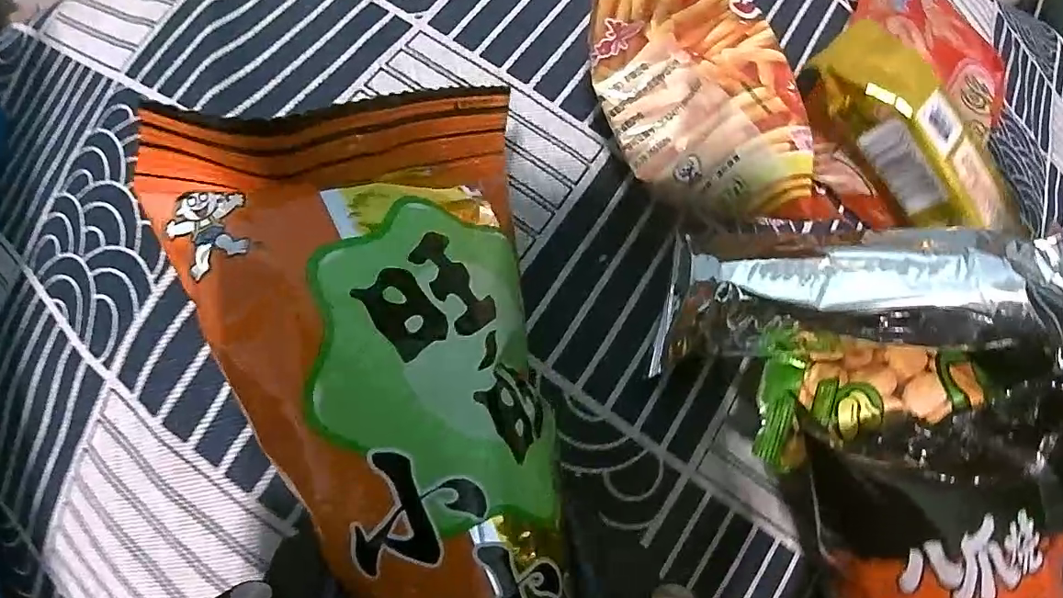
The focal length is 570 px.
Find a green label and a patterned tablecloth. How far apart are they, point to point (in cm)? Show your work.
Green label: pixel (389, 323), depth ~ 8.4 cm
Patterned tablecloth: pixel (168, 461), depth ~ 12.7 cm
Gap in the image plane ~ 7.0 cm
Depth gap = 12.7 - 8.4 = 4.3 cm
Distance = sqrt(gap in the image plane**2 + depth gap**2) = sqrt(7.0**2 + 4.3**2) = 8.2 cm
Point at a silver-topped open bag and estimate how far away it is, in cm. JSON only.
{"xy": [876, 277], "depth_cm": 10.9}
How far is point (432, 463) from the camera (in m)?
0.081
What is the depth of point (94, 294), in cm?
13.7
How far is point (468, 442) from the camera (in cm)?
8.3
